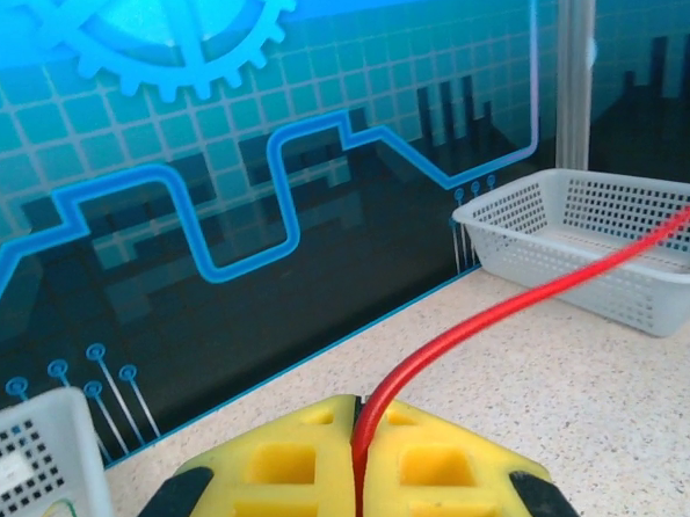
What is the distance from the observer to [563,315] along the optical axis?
1.910 feet

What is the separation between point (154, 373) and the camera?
522mm

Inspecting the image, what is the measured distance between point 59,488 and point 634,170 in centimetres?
90.3

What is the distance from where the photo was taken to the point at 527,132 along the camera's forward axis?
29.77 inches

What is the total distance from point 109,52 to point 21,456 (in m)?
0.398

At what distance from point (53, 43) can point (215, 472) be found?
18.27 inches

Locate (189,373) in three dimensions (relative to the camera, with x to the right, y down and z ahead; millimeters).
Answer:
(-186, 138, 545)

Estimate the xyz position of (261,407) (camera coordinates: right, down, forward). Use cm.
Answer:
(-9.9, 17.7, 53.8)

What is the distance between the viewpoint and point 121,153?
0.446 meters

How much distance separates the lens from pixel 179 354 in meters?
0.532

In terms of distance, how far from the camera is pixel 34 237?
425 mm

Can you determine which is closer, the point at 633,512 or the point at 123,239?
the point at 633,512

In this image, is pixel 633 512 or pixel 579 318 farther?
pixel 579 318

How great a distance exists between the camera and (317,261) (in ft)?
1.969

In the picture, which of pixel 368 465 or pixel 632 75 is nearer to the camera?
pixel 368 465

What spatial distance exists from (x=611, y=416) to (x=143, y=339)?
19.40 inches

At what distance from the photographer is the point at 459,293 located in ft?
2.224

